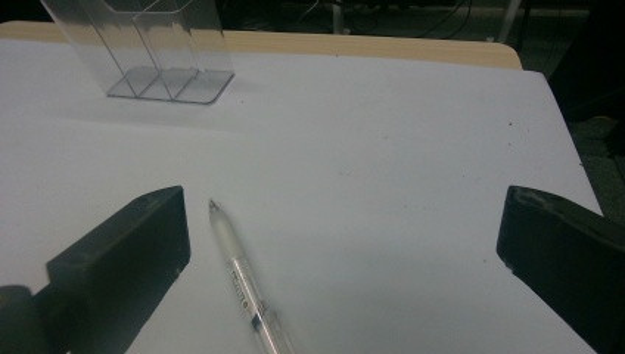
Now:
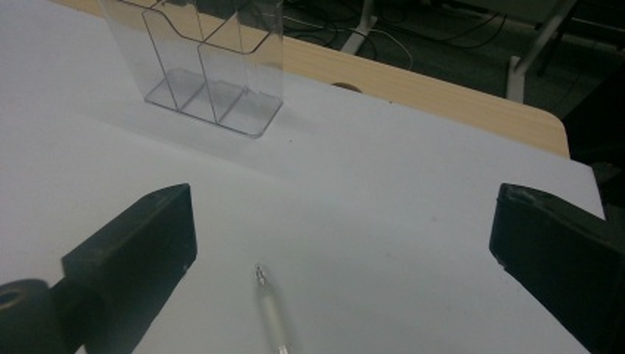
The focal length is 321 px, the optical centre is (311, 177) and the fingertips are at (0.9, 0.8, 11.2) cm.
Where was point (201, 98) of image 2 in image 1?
[157, 84]
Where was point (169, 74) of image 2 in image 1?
[128, 74]
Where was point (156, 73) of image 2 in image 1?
[116, 74]
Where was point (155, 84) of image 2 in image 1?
[115, 82]
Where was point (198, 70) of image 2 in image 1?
[150, 63]
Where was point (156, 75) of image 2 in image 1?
[116, 76]
